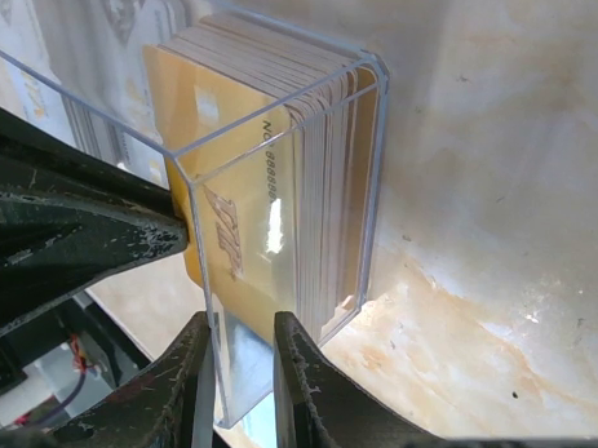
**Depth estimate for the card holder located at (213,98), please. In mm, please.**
Roughly 135 millimeters.

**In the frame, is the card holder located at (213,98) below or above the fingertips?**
Above.

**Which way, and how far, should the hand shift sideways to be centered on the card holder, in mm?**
7 millimeters left.

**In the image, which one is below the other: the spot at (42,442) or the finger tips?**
The spot at (42,442).

